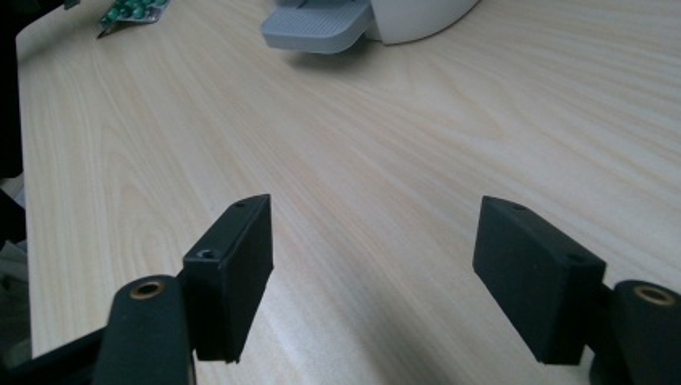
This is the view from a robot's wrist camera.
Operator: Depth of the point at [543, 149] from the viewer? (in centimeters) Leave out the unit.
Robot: 14.9
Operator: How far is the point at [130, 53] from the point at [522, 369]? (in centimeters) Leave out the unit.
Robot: 38.7
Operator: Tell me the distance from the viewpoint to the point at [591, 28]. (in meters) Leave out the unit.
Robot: 0.180
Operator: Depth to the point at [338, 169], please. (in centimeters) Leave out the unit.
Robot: 17.6
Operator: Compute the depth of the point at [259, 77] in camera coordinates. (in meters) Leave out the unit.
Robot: 0.242
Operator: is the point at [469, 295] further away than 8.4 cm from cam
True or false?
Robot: true
